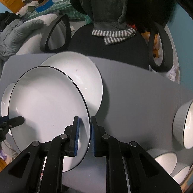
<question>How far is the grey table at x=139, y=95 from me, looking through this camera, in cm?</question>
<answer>It's about 17.6 cm away.</answer>
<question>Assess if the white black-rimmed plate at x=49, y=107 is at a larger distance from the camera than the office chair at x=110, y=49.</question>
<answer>Nope</answer>
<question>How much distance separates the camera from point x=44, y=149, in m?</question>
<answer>I'd say 0.059 m.</answer>
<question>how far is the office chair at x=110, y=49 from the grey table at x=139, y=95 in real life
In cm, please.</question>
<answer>35.1 cm</answer>
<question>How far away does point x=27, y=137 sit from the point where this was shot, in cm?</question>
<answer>It's roughly 12.9 cm from the lens.</answer>
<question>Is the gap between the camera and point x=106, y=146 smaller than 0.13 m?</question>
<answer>Yep</answer>
